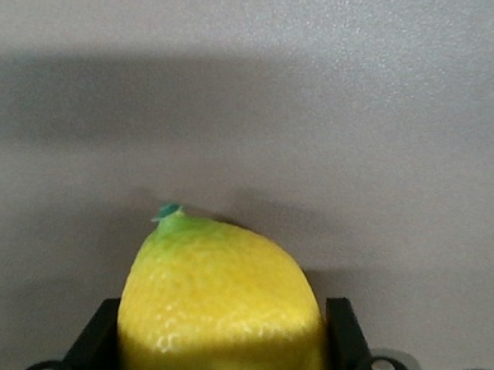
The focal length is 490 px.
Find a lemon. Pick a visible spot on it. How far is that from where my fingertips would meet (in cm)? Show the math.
Where the fingertips would meet: at (227, 316), depth ≈ 16.4 cm
Lemon: at (224, 332), depth ≈ 12.1 cm
Ahead = object depth - fingertip depth = 12.1 - 16.4 = -4.3 cm
Right of the fingertips ≈ 0.2 cm
Down from the fingertips ≈ -1.2 cm
Total distance = sqrt(ahead^2 + right^2 + down^2) = sqrt((-4.3)^2 + 0.2^2 + (-1.2)^2) = 4.5 cm
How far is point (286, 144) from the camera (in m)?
0.157
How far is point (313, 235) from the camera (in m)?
0.162
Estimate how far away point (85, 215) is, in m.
0.158
